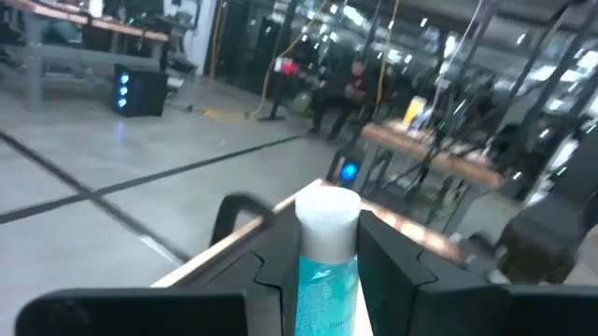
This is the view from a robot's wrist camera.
pixel (438, 114) to the white cap located at (327, 217) straight line: 7.2 ft
the white cap located at (327, 217) depth value: 0.3 ft
further back: pixel (372, 123) or pixel (219, 77): Pixel (219, 77)
pixel (346, 16) depth estimate: 13.6 ft
Euclidean distance pixel (347, 311) to pixel (372, 123): 6.0 ft
farther target (pixel (347, 311), pixel (139, 133)): Pixel (139, 133)
depth reading for pixel (438, 114): 6.7 ft
